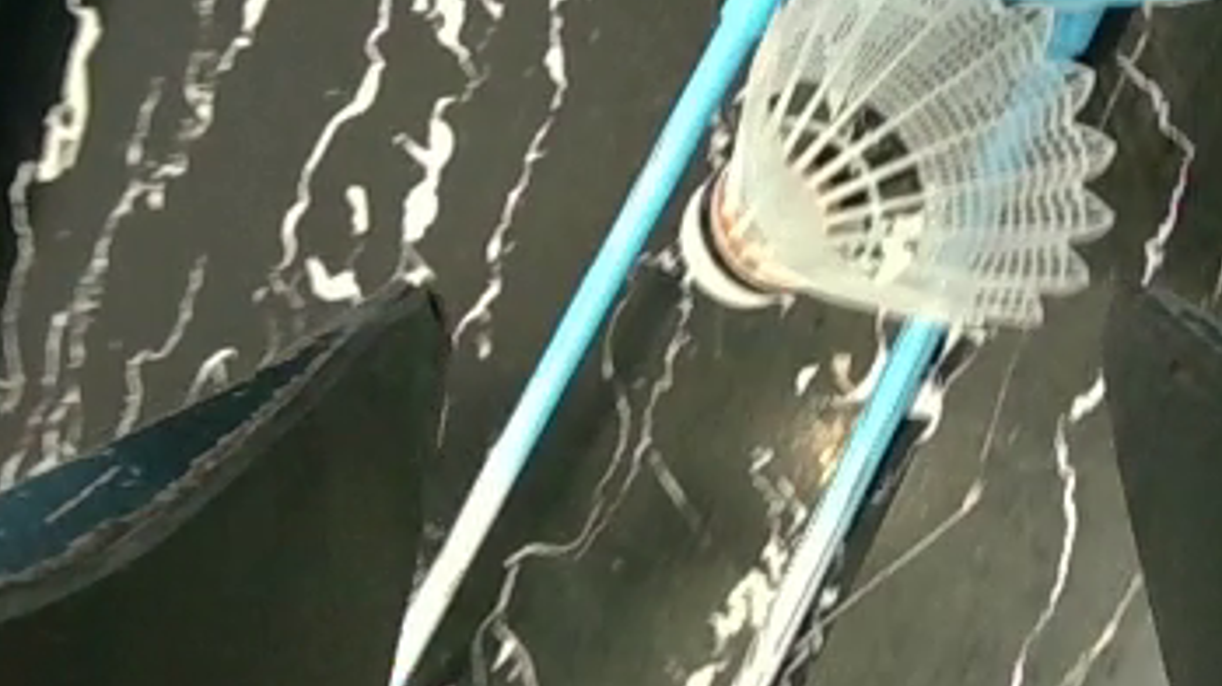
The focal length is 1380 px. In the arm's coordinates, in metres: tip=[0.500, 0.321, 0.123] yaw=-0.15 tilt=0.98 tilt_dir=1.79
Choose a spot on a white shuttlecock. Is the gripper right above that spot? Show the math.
White shuttlecock: pixel (908, 169)
Where the gripper would land: (988, 273)
Gap right in the image: about -0.013 m
Gap up in the image: about 0.016 m
Image right, in the arm's axes = (cos(yaw), sin(yaw)) = (cos(-0.15), sin(-0.15)) = (0.989, -0.149)
Image up, in the arm's axes = (-sin(yaw), cos(yaw)) = (0.149, 0.989)
Move = gap right * image right + gap up * image up = -0.013 * (0.989, -0.149) + 0.016 * (0.149, 0.989) = (-0.010, 0.018) m
Target = tip + move = (0.500, 0.321) + (-0.010, 0.018) = (0.490, 0.339) m
Distance to move = sqrt((-0.010)^2 + 0.018^2) = 0.021 m
Lined up (within 0.02 m)? 0.021 >= 0.02, so no
